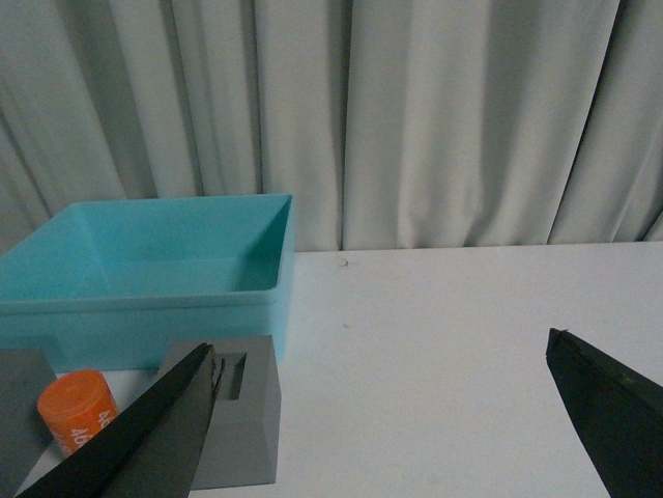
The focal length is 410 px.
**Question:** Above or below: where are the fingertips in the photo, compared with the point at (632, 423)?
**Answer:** Above.

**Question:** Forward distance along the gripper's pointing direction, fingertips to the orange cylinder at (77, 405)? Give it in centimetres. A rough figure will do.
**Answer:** About 13 centimetres.

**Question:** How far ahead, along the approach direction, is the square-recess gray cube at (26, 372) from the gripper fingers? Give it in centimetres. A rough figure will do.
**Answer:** About 16 centimetres.

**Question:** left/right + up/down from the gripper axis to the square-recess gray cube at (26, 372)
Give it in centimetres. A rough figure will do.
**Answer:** Left 26 centimetres, down 18 centimetres.

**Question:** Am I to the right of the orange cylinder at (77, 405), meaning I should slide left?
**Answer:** Yes.

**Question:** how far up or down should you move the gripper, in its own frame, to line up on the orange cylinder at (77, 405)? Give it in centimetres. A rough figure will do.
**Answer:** Down 18 centimetres.

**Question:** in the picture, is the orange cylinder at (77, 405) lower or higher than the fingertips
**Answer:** Lower.

